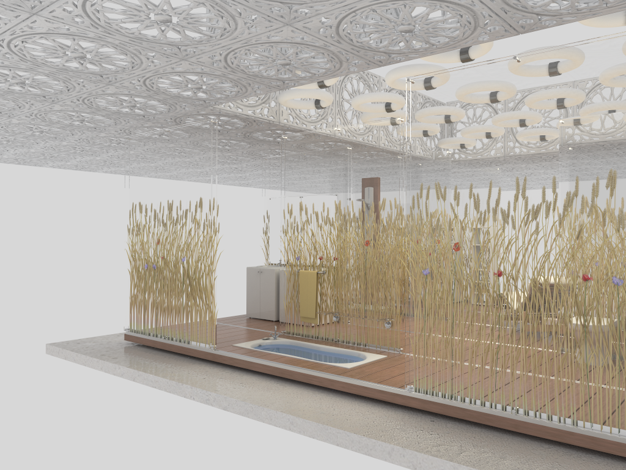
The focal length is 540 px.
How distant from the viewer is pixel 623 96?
348 cm

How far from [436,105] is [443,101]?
0.21 ft

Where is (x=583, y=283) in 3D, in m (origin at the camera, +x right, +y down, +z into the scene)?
(1.81, 0.32, 3.62)

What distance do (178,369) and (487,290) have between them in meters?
3.49

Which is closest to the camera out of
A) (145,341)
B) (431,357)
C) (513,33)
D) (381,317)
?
(513,33)

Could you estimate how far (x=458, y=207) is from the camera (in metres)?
4.20

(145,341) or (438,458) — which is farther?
(145,341)

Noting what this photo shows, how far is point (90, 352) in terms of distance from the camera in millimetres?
6749

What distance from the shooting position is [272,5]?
3.54m

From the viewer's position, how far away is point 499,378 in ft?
13.1

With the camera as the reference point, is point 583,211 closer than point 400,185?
Yes

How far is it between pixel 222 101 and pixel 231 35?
6.77ft

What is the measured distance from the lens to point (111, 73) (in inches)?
198

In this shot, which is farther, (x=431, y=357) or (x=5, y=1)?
(x=431, y=357)

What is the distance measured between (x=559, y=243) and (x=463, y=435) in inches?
61.0

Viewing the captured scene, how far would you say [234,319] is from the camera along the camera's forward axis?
8336 millimetres

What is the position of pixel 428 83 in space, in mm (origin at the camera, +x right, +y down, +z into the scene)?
(929, -1220, 4372)

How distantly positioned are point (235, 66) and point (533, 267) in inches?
118

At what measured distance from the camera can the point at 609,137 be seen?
139 inches

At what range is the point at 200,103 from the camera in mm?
6182

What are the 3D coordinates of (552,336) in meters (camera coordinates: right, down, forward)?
(1.66, 0.70, 3.75)

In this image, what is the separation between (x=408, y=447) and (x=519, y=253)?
1576 millimetres

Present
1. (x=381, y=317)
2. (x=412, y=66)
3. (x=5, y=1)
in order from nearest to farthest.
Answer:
1. (x=5, y=1)
2. (x=412, y=66)
3. (x=381, y=317)
